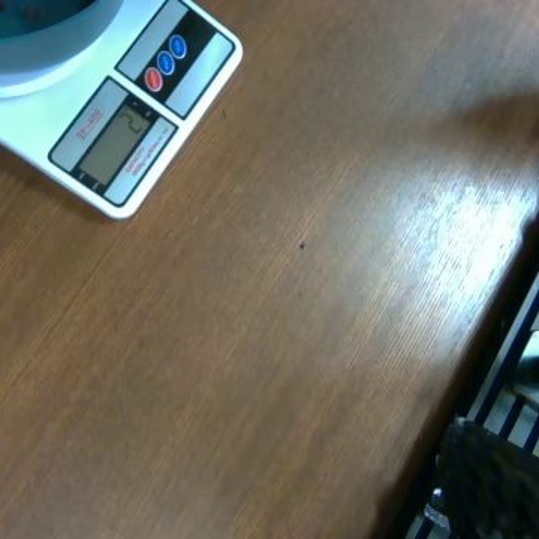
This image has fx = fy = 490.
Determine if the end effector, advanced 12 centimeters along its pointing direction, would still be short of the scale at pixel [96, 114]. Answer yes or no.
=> yes
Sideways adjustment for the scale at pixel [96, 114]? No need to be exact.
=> left: 8 centimeters
